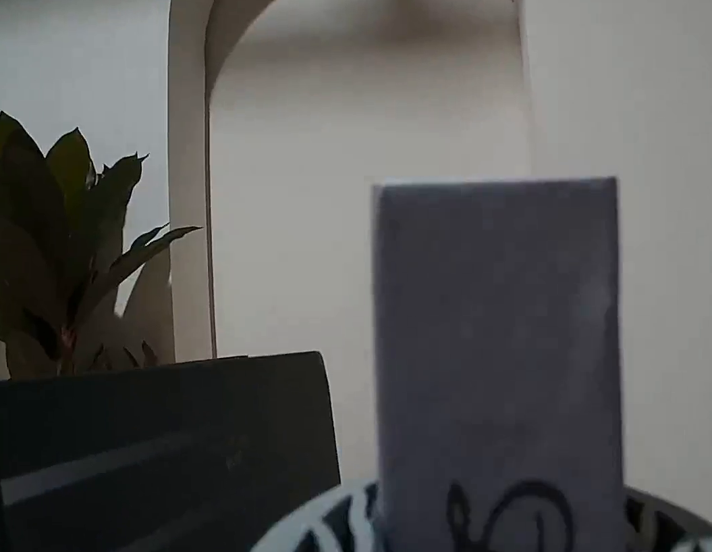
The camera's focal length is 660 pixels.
In three-dimensional space, how far apart are the spot at pixel x=691, y=548 and the spot at pixel x=217, y=228? 1654 millimetres.
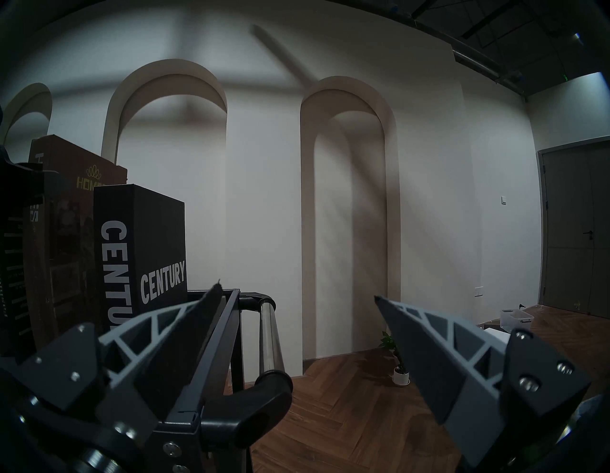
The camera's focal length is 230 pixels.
In three-dimensional space, how far apart are the spot at pixel x=279, y=191 and the spot at pixel x=202, y=52? 1122 millimetres.
